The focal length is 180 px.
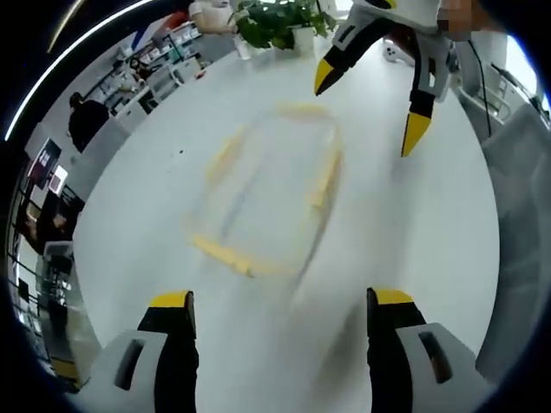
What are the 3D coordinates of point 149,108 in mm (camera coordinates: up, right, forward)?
(1423, -1843, 1929)

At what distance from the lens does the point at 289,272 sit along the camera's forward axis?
176 mm

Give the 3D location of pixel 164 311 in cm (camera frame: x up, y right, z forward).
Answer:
(-5.4, -5.8, 7.1)

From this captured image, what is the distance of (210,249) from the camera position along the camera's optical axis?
13.4cm

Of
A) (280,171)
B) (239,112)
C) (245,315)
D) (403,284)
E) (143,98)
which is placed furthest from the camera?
(143,98)

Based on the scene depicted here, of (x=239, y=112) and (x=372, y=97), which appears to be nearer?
(x=372, y=97)

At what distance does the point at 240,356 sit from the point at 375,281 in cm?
15.6

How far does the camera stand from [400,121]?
234 millimetres

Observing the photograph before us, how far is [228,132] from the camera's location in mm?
323

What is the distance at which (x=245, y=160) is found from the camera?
0.271 meters

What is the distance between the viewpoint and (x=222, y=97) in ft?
1.412

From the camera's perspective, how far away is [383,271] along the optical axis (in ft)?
0.493

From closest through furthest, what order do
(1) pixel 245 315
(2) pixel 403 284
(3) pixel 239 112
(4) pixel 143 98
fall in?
(2) pixel 403 284, (1) pixel 245 315, (3) pixel 239 112, (4) pixel 143 98

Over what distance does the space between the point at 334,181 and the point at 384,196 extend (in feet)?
0.209

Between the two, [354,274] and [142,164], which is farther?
[142,164]

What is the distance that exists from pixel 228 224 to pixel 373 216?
0.558 feet

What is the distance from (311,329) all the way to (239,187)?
0.631ft

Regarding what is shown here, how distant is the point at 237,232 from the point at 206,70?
975 mm

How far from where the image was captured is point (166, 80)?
6.020 ft

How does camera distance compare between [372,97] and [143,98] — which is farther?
[143,98]

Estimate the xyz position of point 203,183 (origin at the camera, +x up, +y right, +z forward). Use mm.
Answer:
(36, -113, 272)

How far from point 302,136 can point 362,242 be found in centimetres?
17.7

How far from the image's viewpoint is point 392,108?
0.829ft
